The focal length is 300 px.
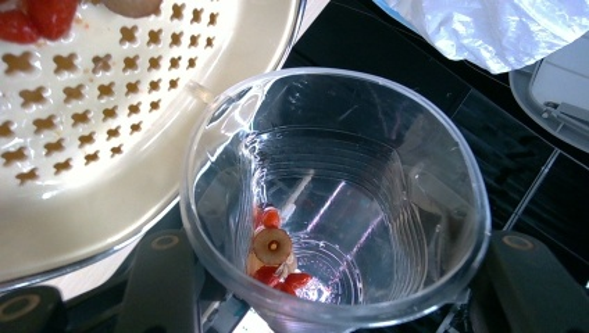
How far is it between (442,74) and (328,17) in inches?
26.42

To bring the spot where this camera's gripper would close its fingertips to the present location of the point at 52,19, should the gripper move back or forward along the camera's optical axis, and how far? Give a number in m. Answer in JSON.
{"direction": "back", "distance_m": 0.043}

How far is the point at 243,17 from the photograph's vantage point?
13.6 centimetres

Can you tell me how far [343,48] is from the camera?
161.8 centimetres

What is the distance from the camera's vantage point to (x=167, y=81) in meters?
0.13

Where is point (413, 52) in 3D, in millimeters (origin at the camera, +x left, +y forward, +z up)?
(-600, 1513, 576)

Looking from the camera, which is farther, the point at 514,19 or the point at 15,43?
the point at 514,19

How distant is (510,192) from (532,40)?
6.644ft

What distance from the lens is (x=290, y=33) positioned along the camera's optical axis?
0.14 metres

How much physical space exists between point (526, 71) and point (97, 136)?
304mm

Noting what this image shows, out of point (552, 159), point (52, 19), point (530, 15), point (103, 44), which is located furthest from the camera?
point (552, 159)

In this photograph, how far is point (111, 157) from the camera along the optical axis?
12.7 cm

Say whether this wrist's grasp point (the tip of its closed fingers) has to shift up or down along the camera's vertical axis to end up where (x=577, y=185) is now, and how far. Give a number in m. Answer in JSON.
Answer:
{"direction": "down", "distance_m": 0.104}

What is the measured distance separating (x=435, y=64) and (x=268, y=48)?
5.257ft

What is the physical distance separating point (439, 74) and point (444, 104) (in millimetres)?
155

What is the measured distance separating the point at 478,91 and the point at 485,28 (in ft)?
6.17

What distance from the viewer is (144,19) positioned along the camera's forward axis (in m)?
0.10

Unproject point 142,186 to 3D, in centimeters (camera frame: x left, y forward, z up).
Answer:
(6.8, 13.6, -0.9)

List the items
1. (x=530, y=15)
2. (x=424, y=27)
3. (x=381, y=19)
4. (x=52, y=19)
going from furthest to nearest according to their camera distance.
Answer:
(x=381, y=19)
(x=424, y=27)
(x=530, y=15)
(x=52, y=19)

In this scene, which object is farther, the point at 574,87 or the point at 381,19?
the point at 381,19

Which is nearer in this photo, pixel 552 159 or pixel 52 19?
pixel 52 19

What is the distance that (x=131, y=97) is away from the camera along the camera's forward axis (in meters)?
0.12

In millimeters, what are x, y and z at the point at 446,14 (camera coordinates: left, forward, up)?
(-85, 167, 85)

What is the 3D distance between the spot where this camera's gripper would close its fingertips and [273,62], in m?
0.07

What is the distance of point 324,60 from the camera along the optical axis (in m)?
1.67

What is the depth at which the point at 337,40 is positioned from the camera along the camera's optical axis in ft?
5.35

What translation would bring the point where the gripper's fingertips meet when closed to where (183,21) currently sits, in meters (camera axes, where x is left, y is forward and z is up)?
(0.051, 0.002, 0.062)
